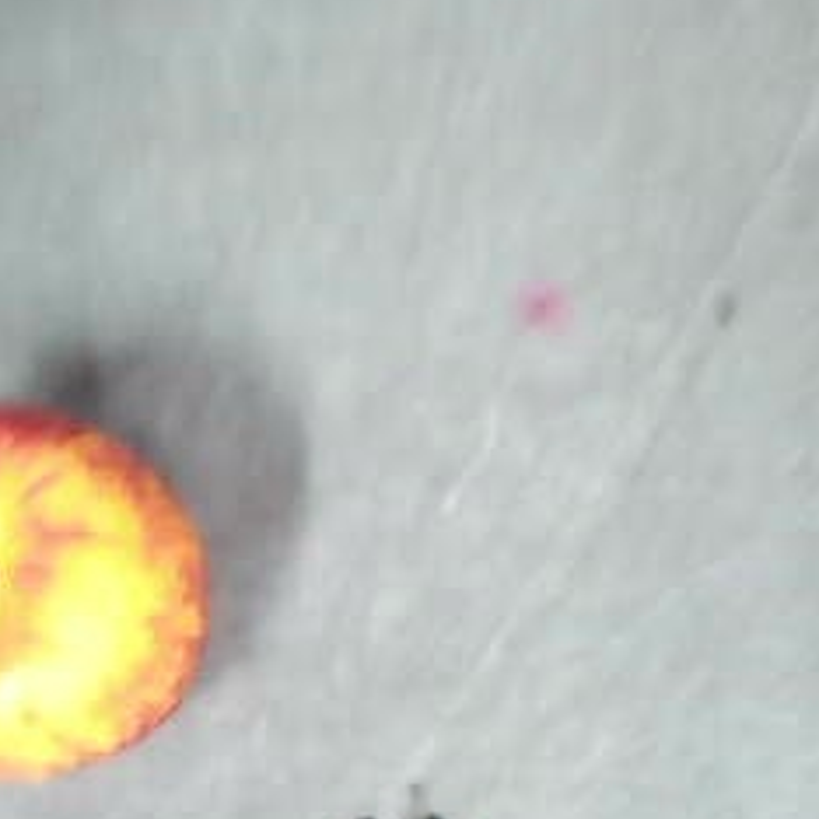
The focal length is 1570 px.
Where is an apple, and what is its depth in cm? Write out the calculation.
Pixel: (1, 593)
Endpoints: (3, 404), (3, 778)
Span in the image = 778 - 404 = 374 px
True span: about 7.1 cm
Distance from the camera = focal length * true span / span in the image = 1570 * 7.1 / 374 = 29.8 cm
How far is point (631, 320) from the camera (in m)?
0.329
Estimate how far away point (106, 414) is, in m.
0.358
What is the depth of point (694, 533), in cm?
32.3
